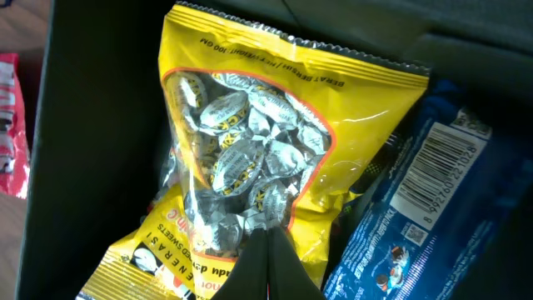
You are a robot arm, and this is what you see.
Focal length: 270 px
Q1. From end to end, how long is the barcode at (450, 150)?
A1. Estimated 1.4 inches.

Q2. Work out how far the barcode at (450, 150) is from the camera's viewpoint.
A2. About 3.8 inches.

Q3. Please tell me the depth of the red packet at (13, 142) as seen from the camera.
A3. It's about 7.9 inches away.

